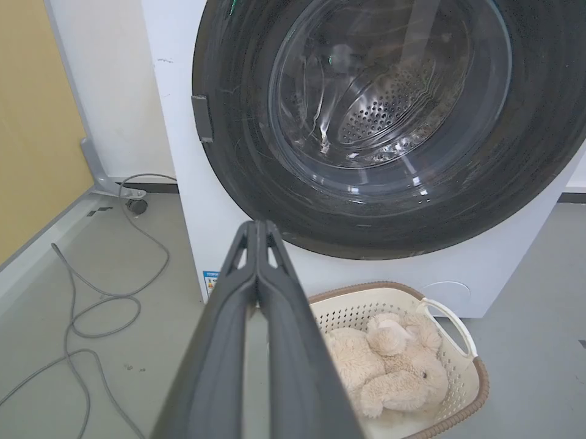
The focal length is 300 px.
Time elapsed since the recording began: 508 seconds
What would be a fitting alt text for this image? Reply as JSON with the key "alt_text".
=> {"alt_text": "A gripper pointing toward a white front-loading washer with a basket of plush on the floor in front of it"}
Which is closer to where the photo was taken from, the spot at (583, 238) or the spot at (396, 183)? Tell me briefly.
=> the spot at (396, 183)
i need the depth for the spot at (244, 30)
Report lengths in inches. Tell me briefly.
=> 13 inches or so.
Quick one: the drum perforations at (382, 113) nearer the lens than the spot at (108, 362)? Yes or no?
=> Yes
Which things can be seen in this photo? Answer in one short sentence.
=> A front-loading washing machine, a basket holding a plush toy, a cable on the floor and a gripper are in view.
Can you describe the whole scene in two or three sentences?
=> A white washing machine with a round, dark-rimmed door stands on a grey floor, with a gripper reaching in from the bottom of the view. A light basket with a brown rim sits in front of the machine and holds a fluffy, pale plush toy. On the left, a thin cable loops across the floor near a yellowish panel.
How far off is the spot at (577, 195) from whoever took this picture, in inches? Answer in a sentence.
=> It's about 43 inches away.
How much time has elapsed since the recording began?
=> 508 seconds
